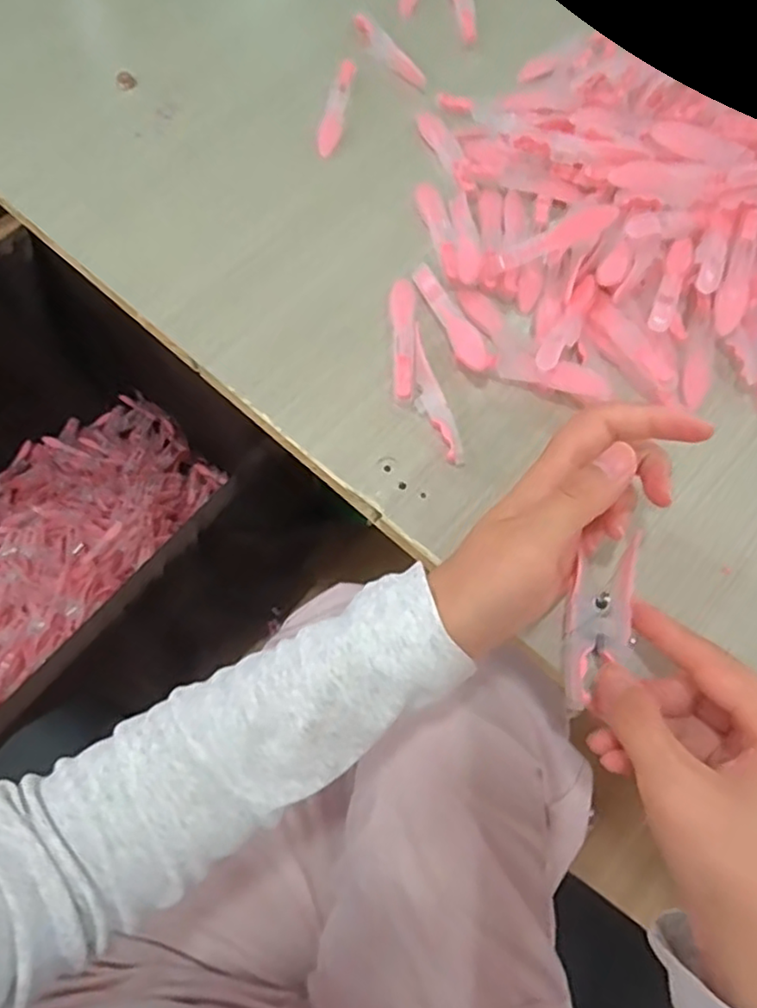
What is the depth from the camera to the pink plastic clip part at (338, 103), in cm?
41.5
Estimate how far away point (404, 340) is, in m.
0.34
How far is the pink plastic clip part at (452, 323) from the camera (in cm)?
34.6
